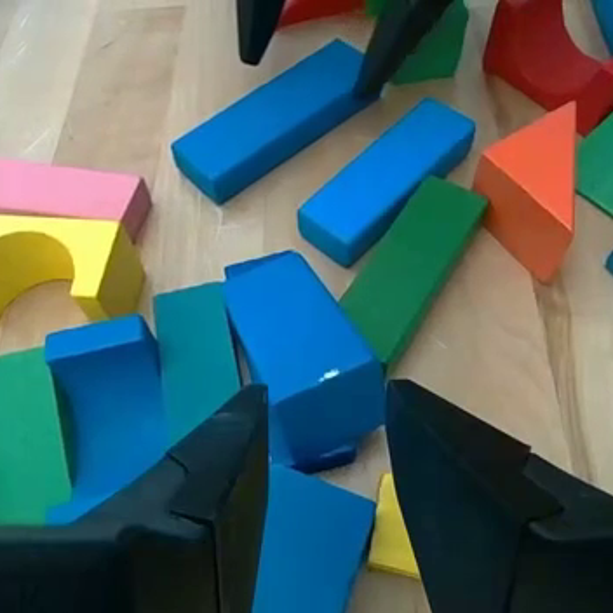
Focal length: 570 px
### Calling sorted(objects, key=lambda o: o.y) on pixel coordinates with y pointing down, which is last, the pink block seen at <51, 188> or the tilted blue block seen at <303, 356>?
The tilted blue block

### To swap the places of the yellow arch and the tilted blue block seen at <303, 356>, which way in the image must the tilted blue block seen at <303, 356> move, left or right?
Left

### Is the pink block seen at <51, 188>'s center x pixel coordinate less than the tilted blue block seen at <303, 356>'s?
Yes

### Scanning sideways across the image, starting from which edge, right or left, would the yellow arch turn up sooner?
Left

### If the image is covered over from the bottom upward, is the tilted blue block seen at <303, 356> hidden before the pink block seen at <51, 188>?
Yes

